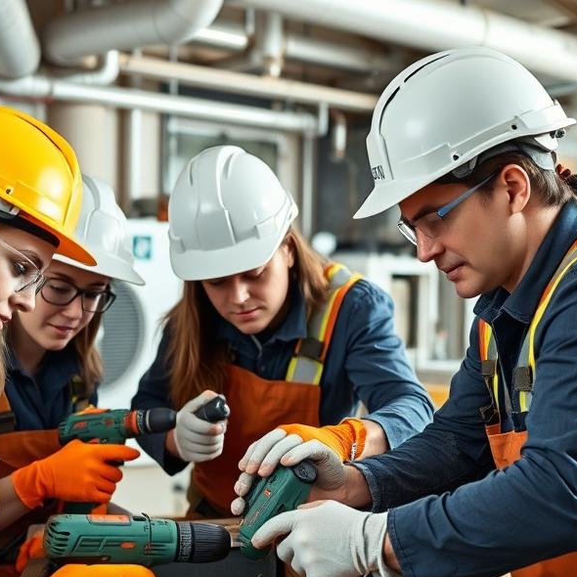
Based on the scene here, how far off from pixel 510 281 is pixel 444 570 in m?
0.43

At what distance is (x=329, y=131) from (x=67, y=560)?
4488 mm

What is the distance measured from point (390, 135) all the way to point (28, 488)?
948 millimetres

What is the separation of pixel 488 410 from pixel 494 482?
435 millimetres

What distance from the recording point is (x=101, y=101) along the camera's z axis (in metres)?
4.46

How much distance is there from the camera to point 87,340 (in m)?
2.16

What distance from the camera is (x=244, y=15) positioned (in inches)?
188

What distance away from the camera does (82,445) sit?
1814 mm

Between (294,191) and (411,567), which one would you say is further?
(294,191)

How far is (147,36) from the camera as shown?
3.61 m

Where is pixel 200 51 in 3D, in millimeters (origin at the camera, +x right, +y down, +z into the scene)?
(-440, -1185, 5064)

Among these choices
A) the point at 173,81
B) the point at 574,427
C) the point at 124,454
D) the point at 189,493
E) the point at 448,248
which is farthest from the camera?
the point at 173,81

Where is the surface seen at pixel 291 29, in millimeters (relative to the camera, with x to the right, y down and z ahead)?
(16, -1319, 5181)

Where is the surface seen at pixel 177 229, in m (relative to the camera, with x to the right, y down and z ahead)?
(-0.23, -0.12, 2.10)

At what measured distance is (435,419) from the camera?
165cm

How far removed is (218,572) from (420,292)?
13.4 ft

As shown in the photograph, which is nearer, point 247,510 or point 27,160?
point 27,160

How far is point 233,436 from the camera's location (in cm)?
214

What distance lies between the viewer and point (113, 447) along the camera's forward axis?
5.99ft

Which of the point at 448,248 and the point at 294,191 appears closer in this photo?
the point at 448,248

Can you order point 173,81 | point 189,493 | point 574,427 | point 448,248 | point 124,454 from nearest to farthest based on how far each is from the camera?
1. point 574,427
2. point 448,248
3. point 124,454
4. point 189,493
5. point 173,81

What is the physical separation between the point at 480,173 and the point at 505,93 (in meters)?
0.11

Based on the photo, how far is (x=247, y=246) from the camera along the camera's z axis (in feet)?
6.62
